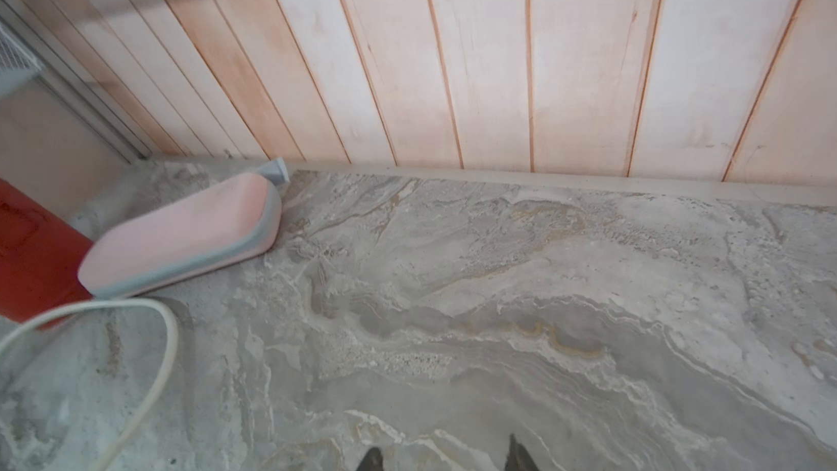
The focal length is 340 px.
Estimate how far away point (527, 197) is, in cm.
27.2
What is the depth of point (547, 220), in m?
0.253
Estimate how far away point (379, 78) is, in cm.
30.5
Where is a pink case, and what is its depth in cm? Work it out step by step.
Location: (217, 227)
Edges: (82, 284), (279, 201)
Span in pixels = √((279 - 82)² + (284 - 201)²) = 214 px
True span ≈ 17.9 cm
Depth = focal length · true span / span in pixels = 340 · 17.9 / 214 = 28.4 cm
